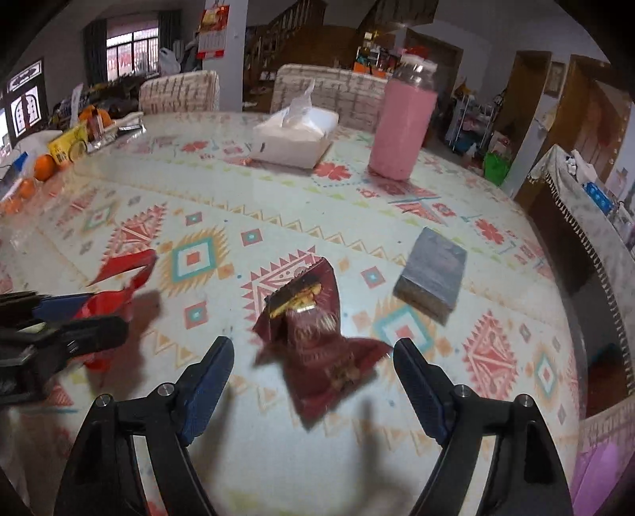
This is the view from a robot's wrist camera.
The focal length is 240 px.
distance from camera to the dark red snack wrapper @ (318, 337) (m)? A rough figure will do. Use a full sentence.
The distance from the camera to the dark red snack wrapper @ (318, 337) is 0.13 meters.
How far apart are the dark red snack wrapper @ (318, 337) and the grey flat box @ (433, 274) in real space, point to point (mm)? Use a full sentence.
The estimated distance from the grey flat box @ (433, 274) to the dark red snack wrapper @ (318, 337) is 123 millimeters.
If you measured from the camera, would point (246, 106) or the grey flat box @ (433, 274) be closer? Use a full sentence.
Point (246, 106) and the grey flat box @ (433, 274) differ in depth, and the closer of them is the grey flat box @ (433, 274).
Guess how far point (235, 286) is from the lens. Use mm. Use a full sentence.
In camera coordinates, point (235, 286) has a depth of 183 millimeters.
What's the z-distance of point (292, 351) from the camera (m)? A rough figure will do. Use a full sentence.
From the lens, point (292, 351) is about 0.13 meters away.
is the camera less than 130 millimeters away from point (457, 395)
Yes.
